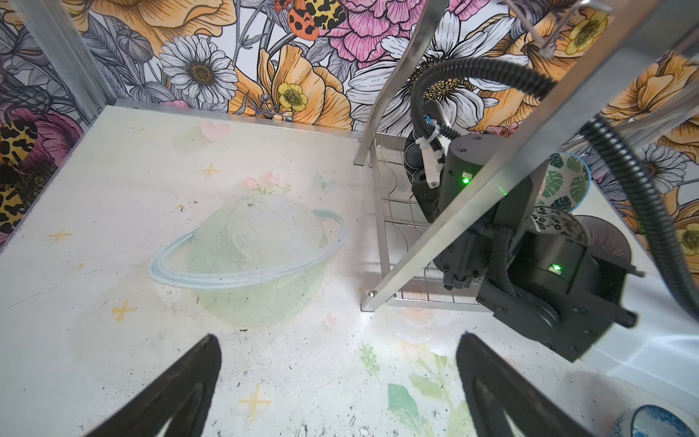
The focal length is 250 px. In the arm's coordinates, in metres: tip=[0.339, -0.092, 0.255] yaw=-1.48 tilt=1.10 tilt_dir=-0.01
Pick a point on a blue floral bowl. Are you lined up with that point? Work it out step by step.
Blue floral bowl: at (632, 424)
Going straight down, the gripper lands at: (297, 386)
Error right in the image ≈ 0.385 m
Error up in the image ≈ -0.036 m
Image right, in the arm's axes = (cos(yaw), sin(yaw)) = (cos(-1.48), sin(-1.48)) = (0.091, -0.996)
Image up, in the arm's axes = (-sin(yaw), cos(yaw)) = (0.996, 0.091)
Move = error right · image right + error up · image up = 0.385 · (0.091, -0.996) + (-0.036) · (0.996, 0.091) = (-0.001, -0.387) m
Goal = tip + move = (0.339, -0.092) + (-0.001, -0.387) = (0.338, -0.479) m
Distance to move = √((-0.001)² + (-0.387)²) = 0.387 m
Lined up (within 0.02 m)? 0.387 ≥ 0.02, so no
